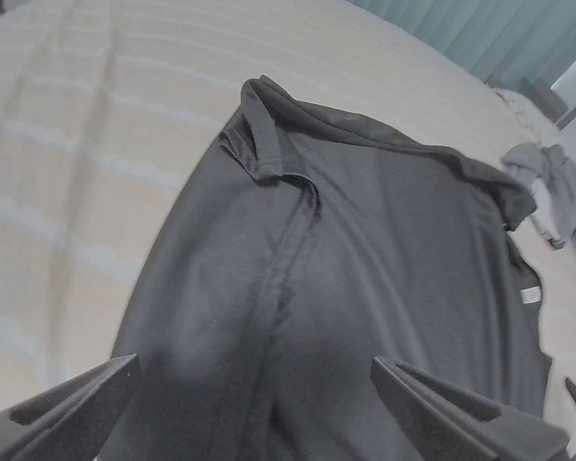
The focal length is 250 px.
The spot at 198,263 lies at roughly 15.2 cm from the camera.
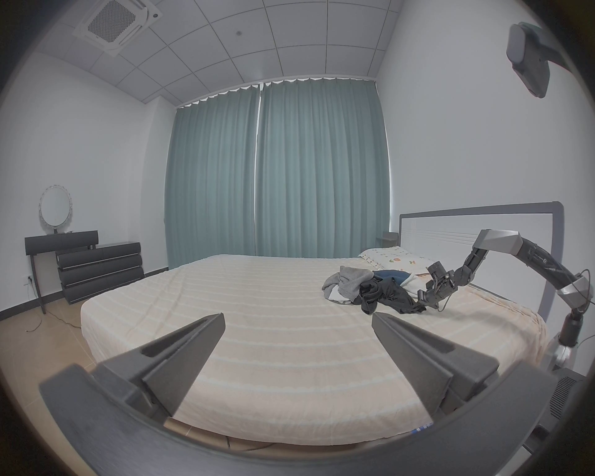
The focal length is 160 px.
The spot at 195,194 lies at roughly 207.0 cm from the camera.
